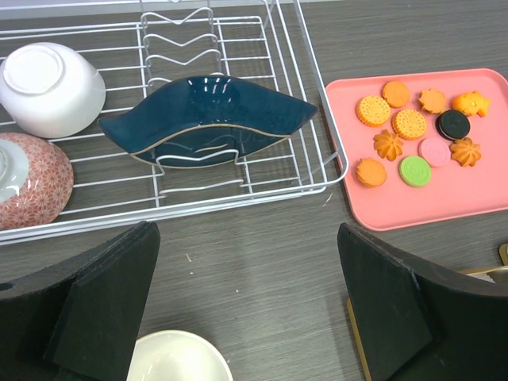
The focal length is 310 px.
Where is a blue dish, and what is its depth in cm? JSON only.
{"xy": [196, 117], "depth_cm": 26.5}
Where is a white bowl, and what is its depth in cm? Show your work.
Location: (51, 90)
Opposite edges: (17, 122), (82, 57)
Size in pixels = sqrt((82 - 17)^2 + (122 - 57)^2) = 92 px
True size: about 9.8 cm
Distance = focal length * true size / size in pixels = 310 * 9.8 / 92 = 33.0 cm
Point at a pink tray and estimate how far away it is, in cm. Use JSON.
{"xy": [468, 190], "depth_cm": 42.6}
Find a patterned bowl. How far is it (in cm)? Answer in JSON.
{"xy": [36, 168], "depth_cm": 30.7}
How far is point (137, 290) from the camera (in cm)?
12.2
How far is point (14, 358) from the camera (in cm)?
6.2
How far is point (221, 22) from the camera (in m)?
0.458
